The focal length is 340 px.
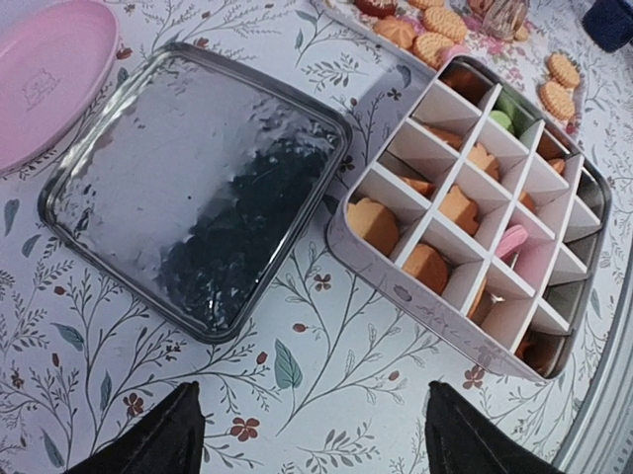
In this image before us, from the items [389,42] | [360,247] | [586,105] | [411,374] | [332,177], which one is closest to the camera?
[360,247]

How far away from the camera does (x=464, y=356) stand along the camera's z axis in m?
0.214

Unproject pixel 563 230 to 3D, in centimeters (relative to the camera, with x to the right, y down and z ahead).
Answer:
(17.2, -0.1, 18.9)

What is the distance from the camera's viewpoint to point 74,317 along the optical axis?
189 mm

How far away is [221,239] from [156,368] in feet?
0.315

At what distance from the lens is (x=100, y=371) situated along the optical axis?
0.183 meters

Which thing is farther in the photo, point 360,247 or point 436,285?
point 436,285

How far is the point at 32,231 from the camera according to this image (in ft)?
0.651

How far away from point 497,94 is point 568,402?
0.882 ft

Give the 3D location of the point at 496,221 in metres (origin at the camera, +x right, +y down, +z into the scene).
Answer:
(0.118, -0.007, 0.197)

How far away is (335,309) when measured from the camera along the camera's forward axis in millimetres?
213

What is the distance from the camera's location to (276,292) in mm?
212

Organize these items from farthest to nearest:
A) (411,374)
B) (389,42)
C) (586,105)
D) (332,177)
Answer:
(586,105) > (389,42) > (332,177) > (411,374)

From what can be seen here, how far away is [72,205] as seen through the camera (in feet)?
0.675

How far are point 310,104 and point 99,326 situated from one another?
0.221 metres

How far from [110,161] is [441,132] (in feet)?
0.820

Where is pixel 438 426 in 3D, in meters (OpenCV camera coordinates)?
(0.036, 0.056, 0.081)

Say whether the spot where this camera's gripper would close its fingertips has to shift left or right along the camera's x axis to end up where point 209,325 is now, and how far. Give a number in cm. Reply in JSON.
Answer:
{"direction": "left", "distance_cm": 6.6}

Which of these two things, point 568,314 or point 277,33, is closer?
point 568,314

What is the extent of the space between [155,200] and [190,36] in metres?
0.163

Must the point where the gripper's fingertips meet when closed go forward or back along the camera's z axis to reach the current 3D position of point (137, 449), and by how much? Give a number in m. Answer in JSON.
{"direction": "back", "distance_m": 0.038}

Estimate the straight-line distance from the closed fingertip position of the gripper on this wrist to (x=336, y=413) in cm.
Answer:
12.2

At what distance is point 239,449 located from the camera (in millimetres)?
183

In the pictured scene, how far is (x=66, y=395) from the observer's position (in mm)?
174

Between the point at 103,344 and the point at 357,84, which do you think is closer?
the point at 103,344

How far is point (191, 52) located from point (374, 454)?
13.44 inches

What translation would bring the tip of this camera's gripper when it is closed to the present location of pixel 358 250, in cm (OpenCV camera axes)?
(2.4, -4.2, 8.5)
